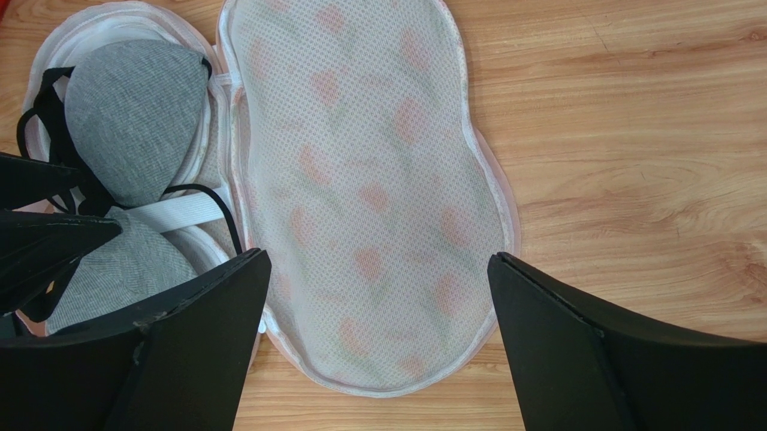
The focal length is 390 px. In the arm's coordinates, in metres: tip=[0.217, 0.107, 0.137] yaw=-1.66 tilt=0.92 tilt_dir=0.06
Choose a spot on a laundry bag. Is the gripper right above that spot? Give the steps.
Laundry bag: at (339, 153)
Going straight down, the gripper lands at: (412, 242)
Gap right in the picture ≈ -0.047 m
Gap up in the picture ≈ 0.061 m
Picture right, in the arm's axes = (cos(yaw), sin(yaw)) = (cos(-1.66), sin(-1.66)) = (-0.089, -0.996)
Picture up, in the arm's axes = (-sin(yaw), cos(yaw)) = (0.996, -0.089)
Move = gap right × picture right + gap up × picture up = -0.047 × (-0.089, -0.996) + 0.061 × (0.996, -0.089) = (0.065, 0.041) m
Target = tip + move = (0.217, 0.107) + (0.065, 0.041) = (0.282, 0.148) m
Length of the move = √(0.065² + 0.041²) = 0.077 m
Lined up (within 0.02 m)? 0.077 ≥ 0.02, so no
